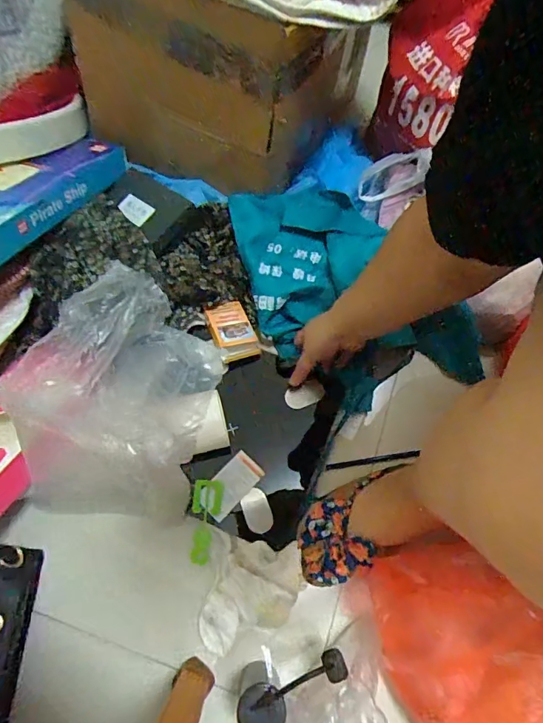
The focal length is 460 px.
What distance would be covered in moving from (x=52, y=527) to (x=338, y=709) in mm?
402

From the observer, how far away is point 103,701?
1.792 feet

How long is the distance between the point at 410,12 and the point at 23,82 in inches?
23.18

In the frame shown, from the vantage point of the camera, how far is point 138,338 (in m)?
0.648

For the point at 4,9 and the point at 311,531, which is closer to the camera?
the point at 311,531

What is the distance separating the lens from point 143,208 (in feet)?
2.297

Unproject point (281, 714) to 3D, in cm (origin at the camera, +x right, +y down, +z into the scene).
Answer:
(1.0, 36.3, 47.1)

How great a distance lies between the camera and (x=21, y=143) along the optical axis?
663 millimetres

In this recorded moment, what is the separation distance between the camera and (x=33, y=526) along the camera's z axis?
0.596 meters

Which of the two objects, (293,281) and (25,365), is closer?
(25,365)

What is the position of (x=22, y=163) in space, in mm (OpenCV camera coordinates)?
(-366, -292, 673)

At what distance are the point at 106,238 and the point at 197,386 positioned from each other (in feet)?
0.831

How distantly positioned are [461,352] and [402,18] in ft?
1.666

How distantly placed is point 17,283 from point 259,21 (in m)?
0.445

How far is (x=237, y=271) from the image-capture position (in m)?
0.717

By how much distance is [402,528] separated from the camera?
0.575 m

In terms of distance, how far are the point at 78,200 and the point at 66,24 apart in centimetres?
30.2

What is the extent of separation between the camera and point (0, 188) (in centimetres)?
62.5

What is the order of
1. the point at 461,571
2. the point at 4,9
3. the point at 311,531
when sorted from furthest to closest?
the point at 4,9 → the point at 311,531 → the point at 461,571

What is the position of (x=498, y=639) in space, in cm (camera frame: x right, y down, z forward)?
(22.1, 27.0, 44.5)

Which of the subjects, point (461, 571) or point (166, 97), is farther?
point (166, 97)

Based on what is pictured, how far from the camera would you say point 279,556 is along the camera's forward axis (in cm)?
58.5

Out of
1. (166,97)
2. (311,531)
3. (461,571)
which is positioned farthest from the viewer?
(166,97)
